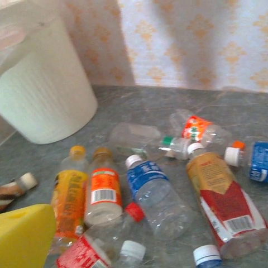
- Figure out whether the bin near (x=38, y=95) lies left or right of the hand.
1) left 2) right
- 1
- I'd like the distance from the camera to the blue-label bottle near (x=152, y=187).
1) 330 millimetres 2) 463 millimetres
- 1
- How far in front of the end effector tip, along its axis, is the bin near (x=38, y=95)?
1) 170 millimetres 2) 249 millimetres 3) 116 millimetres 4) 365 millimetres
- 4
